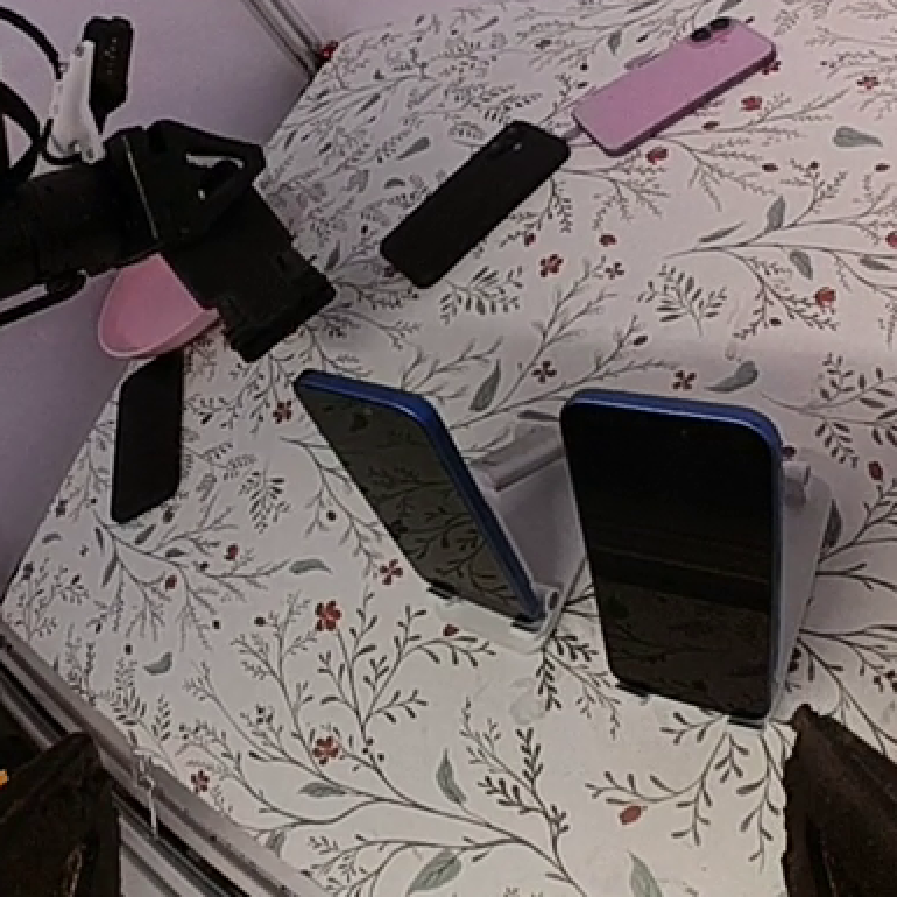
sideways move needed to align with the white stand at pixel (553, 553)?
right 56mm
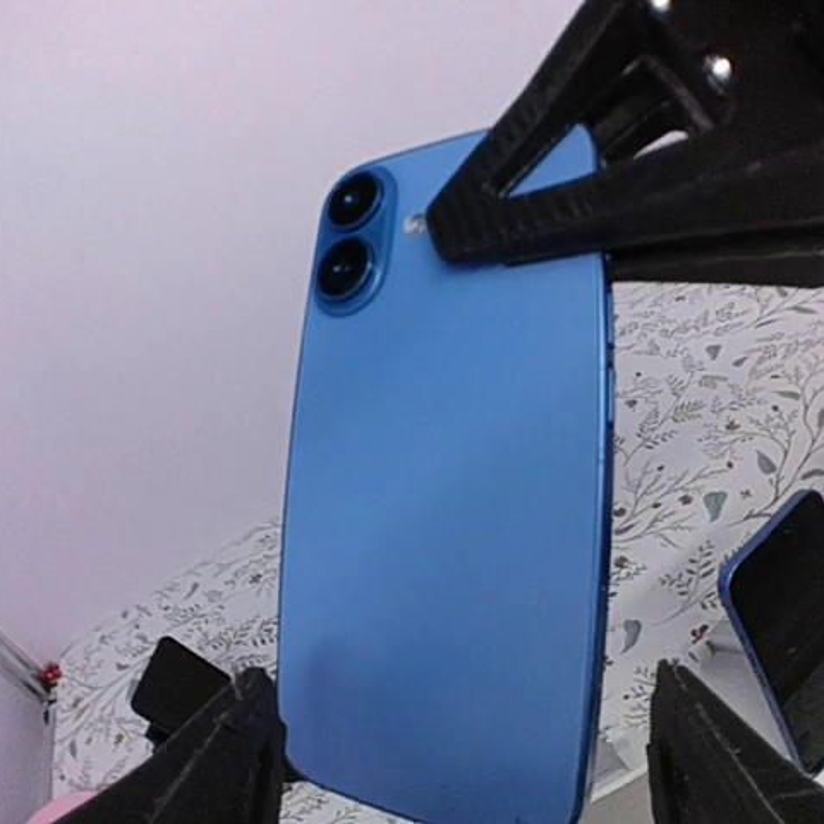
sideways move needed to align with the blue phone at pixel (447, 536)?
left 3mm
